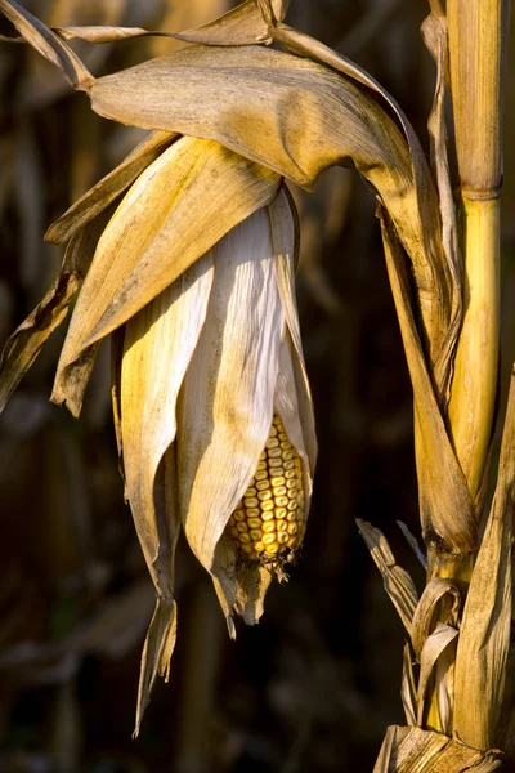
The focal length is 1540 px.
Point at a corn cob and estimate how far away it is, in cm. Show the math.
Pixel: (272, 504)
Opposite edges: (263, 563), (277, 414)
Apparent size = √((277 − 263)² + (563 − 414)²) = 150 px
Real size ≈ 7.4 cm
Distance = focal length × real size / apparent size = 1540 × 7.4 / 150 = 76.0 cm
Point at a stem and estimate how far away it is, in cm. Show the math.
Pixel: (478, 340)
Opposite edges: (473, 497), (486, 201)
Apparent size = √((486 − 473)² + (497 − 201)²) = 296 px
Real size ≈ 14.0 cm
Distance = focal length × real size / apparent size = 1540 × 14.0 / 296 = 72.8 cm
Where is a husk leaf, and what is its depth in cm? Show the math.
Pixel: (228, 400)
Opposite edges: (228, 616), (259, 210)
Apparent size = √((259 − 228)² + (616 − 210)²) = 407 px
Real size ≈ 19.8 cm
Distance = focal length × real size / apparent size = 1540 × 19.8 / 407 = 74.9 cm
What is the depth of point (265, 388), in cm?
75.0
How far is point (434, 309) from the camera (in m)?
0.73
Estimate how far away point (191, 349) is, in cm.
73.7
